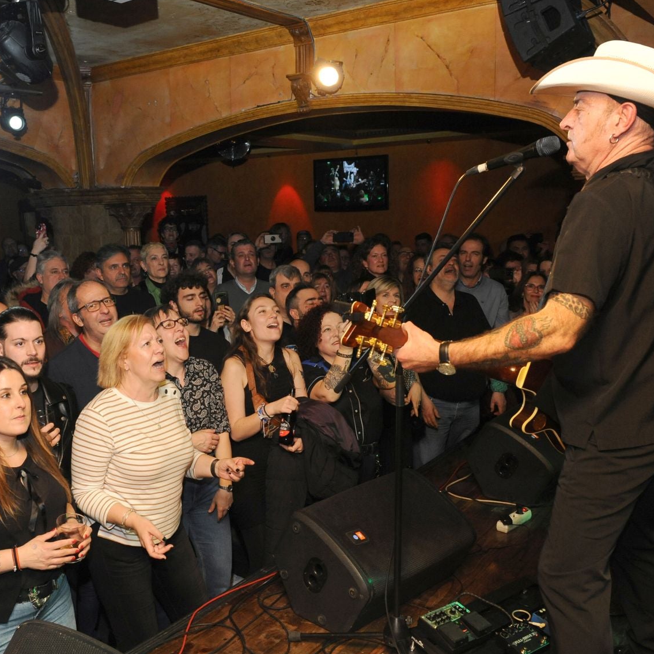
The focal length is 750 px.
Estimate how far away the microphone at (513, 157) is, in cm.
181.4
